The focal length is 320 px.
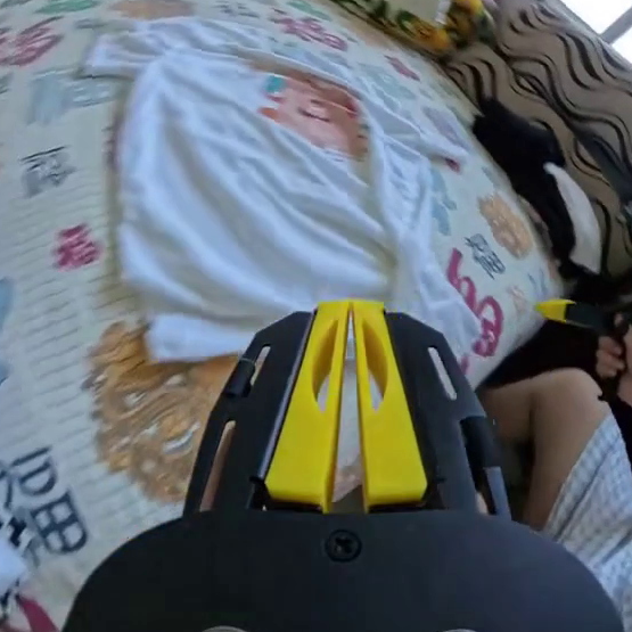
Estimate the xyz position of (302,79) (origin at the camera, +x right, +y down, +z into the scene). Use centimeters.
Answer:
(-3.6, -43.1, 48.7)

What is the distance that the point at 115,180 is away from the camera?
11.76 inches

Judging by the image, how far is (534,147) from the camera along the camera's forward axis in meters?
0.657

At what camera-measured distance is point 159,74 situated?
0.373m

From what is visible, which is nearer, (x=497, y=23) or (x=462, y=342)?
(x=462, y=342)

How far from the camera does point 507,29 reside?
29.35 inches

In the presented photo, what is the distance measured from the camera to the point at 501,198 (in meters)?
0.658

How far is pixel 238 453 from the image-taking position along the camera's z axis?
0.232ft

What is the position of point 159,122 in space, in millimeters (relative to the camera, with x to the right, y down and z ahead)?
(-211, -246, 345)

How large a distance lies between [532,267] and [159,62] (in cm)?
83.1

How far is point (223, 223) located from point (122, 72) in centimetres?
33.3

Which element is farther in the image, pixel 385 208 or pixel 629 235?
pixel 629 235

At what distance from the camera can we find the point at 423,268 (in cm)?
40.5

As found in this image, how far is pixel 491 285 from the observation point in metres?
0.493

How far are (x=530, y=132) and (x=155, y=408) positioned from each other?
100.9cm

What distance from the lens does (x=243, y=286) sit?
12.15 inches

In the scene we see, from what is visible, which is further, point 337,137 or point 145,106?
point 337,137

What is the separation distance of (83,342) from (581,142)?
52.48 inches

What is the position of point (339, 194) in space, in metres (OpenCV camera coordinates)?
(0.030, -0.162, 0.404)

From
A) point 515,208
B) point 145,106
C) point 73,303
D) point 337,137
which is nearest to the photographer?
point 73,303

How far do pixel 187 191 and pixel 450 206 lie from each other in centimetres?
43.8

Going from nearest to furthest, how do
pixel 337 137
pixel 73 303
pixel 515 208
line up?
pixel 73 303, pixel 337 137, pixel 515 208

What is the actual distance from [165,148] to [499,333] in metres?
0.549
